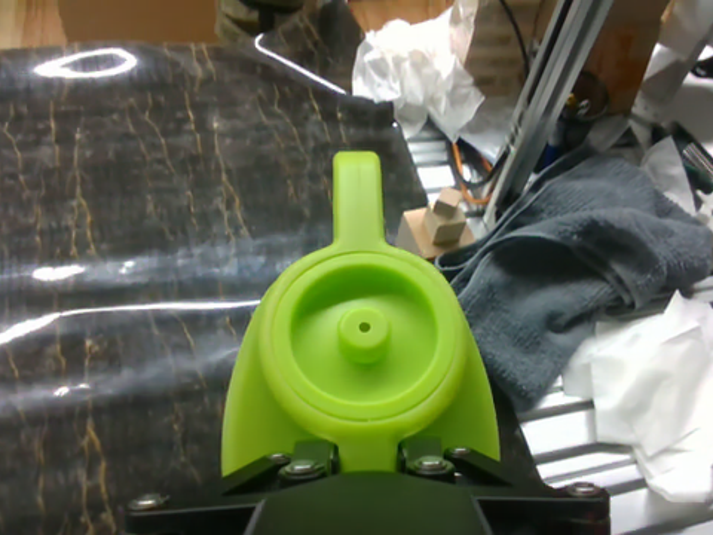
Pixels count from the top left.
Does the camera see the point at (288, 30) at a greater distance than the point at (129, 303)? (yes/no)
Answer:
yes
From where this photo was taken, how far away is the point at (538, 385)?
Answer:
60.9 centimeters
how far is the point at (709, 473) from the point at (654, 95) in real life
Answer:
48.1 centimeters
depth from camera for the point at (654, 95)
Answer:
84.6 centimeters
